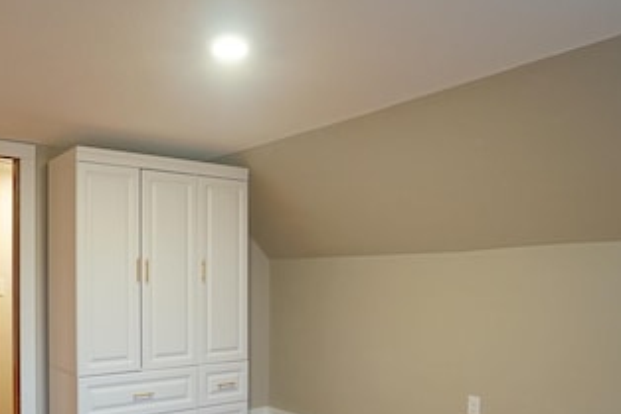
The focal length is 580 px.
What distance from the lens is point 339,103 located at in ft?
10.2

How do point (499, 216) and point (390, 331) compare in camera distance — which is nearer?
point (499, 216)

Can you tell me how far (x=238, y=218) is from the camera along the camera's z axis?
13.5 feet

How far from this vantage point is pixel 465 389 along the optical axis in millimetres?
3636

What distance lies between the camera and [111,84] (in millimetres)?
2653

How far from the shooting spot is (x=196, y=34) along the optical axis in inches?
86.5

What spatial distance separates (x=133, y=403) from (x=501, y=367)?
2.23 metres

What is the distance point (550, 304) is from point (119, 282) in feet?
8.17

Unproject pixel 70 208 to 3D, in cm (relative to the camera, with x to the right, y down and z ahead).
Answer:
(-148, 1, 339)

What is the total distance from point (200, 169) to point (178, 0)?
2035 millimetres

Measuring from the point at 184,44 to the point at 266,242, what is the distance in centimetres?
273

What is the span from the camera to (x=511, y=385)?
345 cm

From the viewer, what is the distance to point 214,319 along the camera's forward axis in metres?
3.91

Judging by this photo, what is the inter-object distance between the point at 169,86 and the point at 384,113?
117 centimetres

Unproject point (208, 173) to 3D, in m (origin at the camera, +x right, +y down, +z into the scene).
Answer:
(-0.71, -0.22, 3.95)

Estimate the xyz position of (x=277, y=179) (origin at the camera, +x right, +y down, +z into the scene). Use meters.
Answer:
(-0.25, -0.18, 4.14)

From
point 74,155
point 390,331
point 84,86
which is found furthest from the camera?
point 390,331

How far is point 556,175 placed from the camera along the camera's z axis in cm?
302

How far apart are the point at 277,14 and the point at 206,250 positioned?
7.02 ft

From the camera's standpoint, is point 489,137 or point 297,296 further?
point 297,296

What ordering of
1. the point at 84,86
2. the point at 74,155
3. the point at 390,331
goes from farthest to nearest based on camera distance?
the point at 390,331
the point at 74,155
the point at 84,86

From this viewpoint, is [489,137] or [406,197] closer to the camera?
[489,137]

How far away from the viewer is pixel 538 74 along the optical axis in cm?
266
